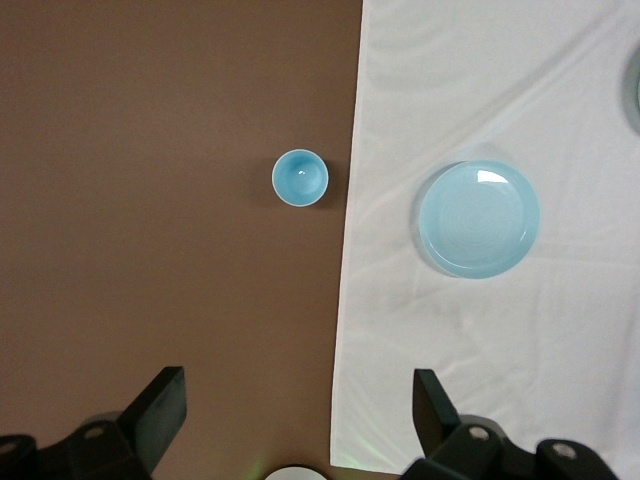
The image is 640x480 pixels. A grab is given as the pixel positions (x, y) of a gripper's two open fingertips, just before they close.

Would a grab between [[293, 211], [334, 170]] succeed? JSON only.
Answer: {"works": true}

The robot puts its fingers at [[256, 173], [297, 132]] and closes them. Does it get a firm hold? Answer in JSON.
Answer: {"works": false, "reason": "slips"}

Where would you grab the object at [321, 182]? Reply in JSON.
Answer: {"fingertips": [[293, 147], [294, 207]]}

